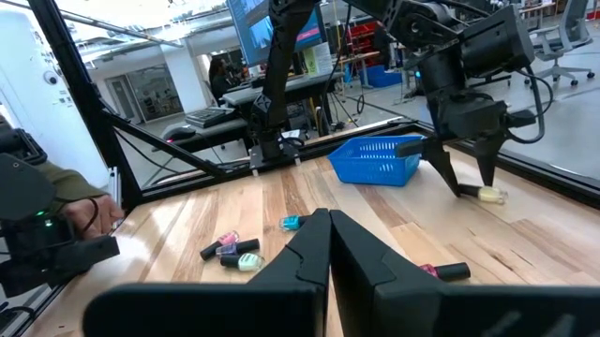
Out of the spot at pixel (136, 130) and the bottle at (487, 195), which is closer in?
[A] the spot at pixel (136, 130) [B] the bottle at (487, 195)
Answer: B
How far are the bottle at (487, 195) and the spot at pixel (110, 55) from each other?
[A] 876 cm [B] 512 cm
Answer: B
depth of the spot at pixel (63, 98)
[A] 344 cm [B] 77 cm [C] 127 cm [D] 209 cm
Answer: A
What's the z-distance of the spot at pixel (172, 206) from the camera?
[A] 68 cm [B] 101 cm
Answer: A
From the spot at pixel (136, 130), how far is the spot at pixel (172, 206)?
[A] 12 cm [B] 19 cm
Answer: B
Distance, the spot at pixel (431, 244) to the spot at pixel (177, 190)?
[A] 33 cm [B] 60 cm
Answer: B
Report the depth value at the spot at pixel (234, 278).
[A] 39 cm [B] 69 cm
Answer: A
